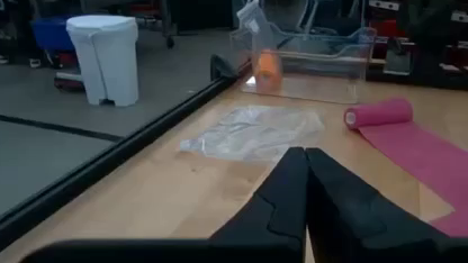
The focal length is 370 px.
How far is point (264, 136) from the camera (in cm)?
50.2
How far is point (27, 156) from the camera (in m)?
1.947
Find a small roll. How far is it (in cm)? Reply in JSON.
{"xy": [390, 111], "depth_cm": 53.3}
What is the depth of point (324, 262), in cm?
8.0
